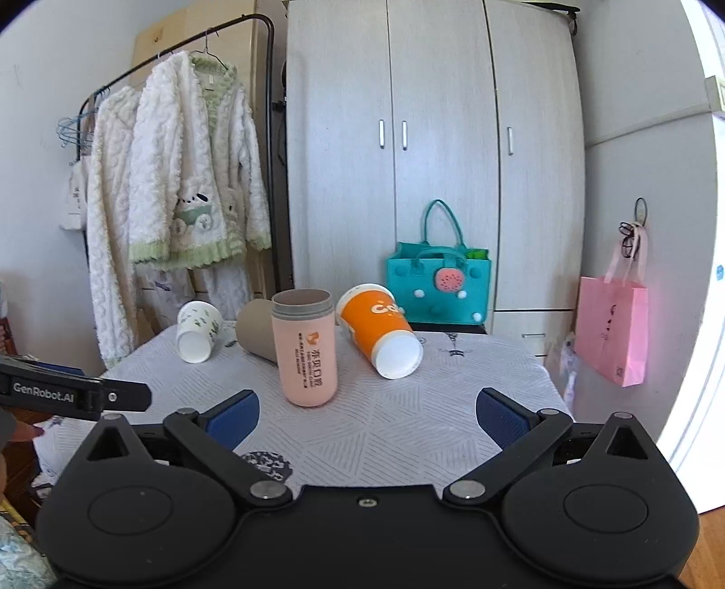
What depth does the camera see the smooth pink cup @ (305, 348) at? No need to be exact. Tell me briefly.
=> 314mm or so.
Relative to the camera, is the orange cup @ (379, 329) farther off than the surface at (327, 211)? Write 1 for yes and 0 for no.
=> 0
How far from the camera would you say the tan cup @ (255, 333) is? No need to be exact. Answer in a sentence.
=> I'd estimate 416mm.
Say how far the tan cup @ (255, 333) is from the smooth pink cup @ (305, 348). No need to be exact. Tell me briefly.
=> About 133mm apart.
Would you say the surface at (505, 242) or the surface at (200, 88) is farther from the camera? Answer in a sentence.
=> The surface at (505, 242) is farther.
